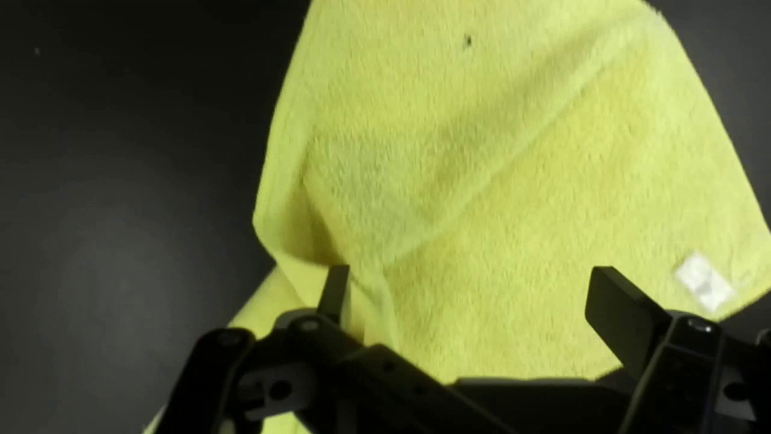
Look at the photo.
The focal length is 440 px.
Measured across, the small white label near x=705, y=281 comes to 19mm.
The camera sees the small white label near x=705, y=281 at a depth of 252mm.
